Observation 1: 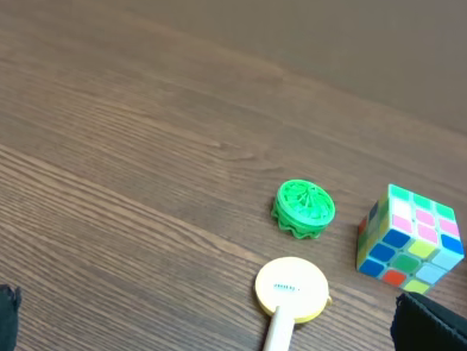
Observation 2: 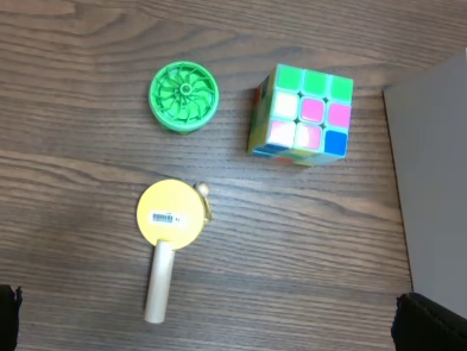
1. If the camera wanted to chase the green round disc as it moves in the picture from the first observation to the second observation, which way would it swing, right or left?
left
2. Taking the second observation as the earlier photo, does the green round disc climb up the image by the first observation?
no
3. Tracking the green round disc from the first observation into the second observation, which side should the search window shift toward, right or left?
left
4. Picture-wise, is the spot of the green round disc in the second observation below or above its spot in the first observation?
above
